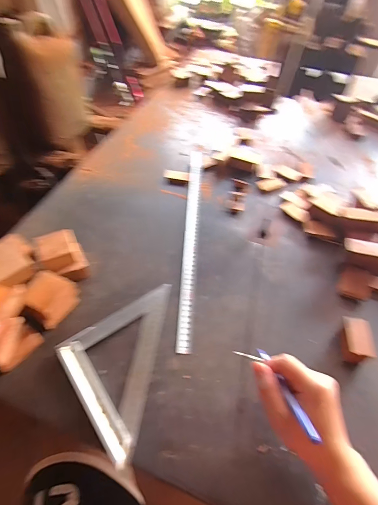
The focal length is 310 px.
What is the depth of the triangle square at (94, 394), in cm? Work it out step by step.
Opposite edges: (162, 284), (121, 468)
True span ~ 26.8 cm
Apparent span = sqrt((162 - 121)**2 + (468 - 284)**2) = 189 px
Depth = focal length * true span / apparent span = 310 * 26.8 / 189 = 44.0 cm
